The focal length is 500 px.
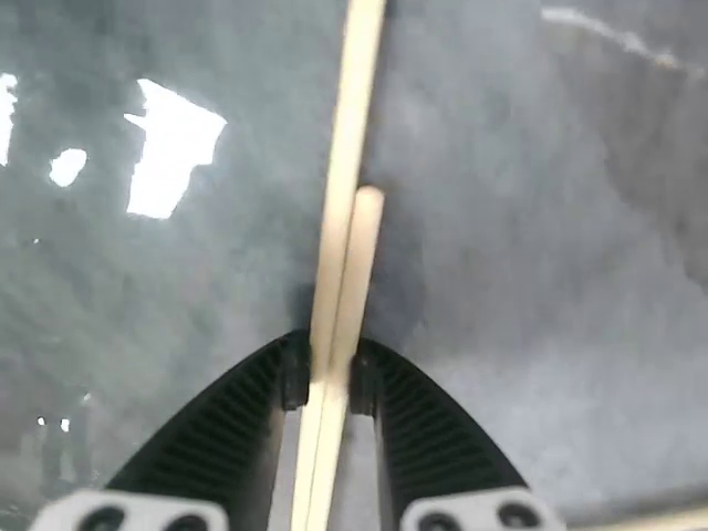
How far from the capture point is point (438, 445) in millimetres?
91

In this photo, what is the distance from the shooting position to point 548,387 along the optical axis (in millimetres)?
129

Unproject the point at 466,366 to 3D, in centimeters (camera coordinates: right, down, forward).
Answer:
(2.6, 2.5, 12.6)

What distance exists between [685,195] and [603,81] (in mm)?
32

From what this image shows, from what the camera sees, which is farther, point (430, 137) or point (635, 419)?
point (635, 419)

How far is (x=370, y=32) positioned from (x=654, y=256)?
0.08 meters

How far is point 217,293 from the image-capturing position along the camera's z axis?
0.12 metres

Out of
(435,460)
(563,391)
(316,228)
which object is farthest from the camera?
(563,391)

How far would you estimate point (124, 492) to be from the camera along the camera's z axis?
7.5cm

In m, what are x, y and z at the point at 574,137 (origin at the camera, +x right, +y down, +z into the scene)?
(0.042, -0.026, 0.100)

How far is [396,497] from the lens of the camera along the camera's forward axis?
0.08 meters

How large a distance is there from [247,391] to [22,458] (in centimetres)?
8.5

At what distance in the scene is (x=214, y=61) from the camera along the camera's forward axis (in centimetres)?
9.3

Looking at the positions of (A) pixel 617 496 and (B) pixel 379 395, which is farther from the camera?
(A) pixel 617 496

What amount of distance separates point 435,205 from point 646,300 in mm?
56

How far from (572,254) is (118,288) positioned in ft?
0.34

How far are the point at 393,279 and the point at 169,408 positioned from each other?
0.07 meters

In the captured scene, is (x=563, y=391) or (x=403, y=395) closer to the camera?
(x=403, y=395)

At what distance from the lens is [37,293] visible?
0.12m

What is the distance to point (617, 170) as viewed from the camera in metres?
0.10

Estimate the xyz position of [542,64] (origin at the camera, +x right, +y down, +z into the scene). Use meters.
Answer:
(0.033, -0.038, 0.094)

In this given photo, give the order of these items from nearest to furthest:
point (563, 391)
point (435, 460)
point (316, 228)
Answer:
point (435, 460)
point (316, 228)
point (563, 391)

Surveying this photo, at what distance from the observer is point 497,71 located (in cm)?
9.4
